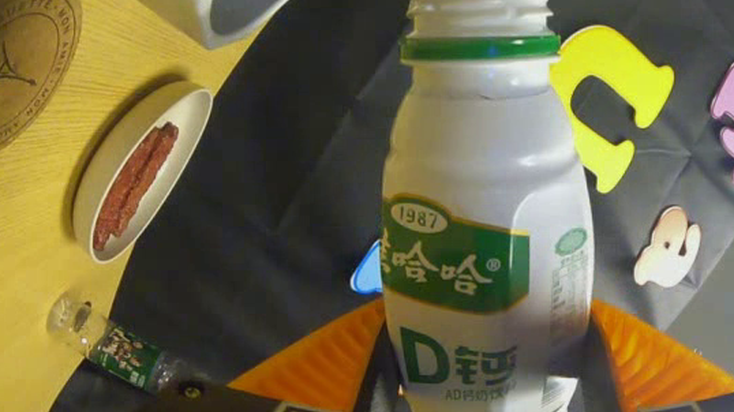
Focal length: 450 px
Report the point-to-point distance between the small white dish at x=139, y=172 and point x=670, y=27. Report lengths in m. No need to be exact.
1.15
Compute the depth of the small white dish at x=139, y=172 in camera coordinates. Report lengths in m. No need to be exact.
0.36
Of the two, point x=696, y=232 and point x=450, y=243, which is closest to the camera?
point x=450, y=243
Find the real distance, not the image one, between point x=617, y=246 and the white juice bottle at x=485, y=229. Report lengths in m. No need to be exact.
1.08
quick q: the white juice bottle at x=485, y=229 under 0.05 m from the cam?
no
